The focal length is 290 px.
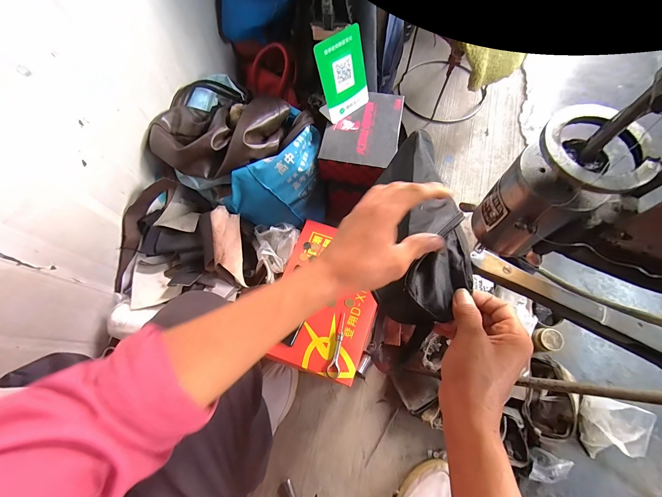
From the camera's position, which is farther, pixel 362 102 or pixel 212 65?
pixel 212 65

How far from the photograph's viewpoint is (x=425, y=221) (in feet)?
1.17

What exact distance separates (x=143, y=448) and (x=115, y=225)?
0.50 m

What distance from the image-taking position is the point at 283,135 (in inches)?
24.95

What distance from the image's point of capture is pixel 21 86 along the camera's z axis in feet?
1.21

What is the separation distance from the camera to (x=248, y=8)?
25.33 inches

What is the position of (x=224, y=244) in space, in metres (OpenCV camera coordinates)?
(-0.221, -0.009, 0.602)

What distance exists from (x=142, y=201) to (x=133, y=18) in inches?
12.70

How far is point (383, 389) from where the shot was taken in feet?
2.21

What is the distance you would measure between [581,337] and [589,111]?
2.489ft

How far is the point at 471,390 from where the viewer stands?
24.6 cm

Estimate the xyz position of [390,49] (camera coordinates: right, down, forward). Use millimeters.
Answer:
(159, -531, 773)

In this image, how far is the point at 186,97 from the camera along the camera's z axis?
65.9 centimetres

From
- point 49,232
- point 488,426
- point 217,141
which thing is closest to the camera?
point 488,426

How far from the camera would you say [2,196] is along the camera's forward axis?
38.1 cm

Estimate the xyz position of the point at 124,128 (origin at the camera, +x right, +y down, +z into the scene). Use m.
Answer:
(-0.398, -0.232, 0.559)

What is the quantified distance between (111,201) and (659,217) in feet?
2.43

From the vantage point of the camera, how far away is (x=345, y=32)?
545 mm

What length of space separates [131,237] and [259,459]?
1.666ft

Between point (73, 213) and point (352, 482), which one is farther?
point (352, 482)

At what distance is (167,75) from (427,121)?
715 millimetres

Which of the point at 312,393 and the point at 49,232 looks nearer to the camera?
the point at 49,232

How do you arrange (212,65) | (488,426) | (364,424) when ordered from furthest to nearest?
(212,65), (364,424), (488,426)
